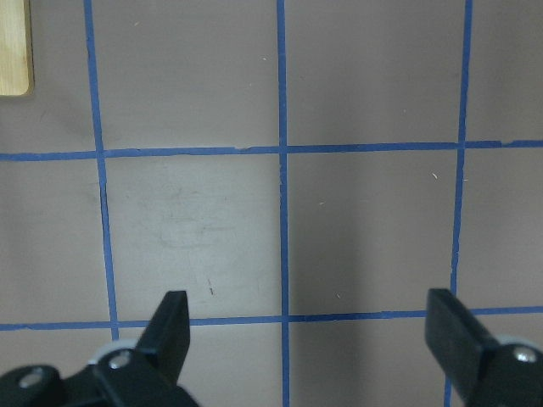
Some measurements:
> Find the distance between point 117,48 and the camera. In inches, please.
19.4 in
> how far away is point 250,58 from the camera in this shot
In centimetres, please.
50.1 cm
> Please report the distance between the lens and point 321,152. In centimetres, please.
52.2 cm
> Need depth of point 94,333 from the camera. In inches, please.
21.6 in
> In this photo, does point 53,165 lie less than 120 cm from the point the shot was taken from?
Yes
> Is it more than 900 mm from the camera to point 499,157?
No
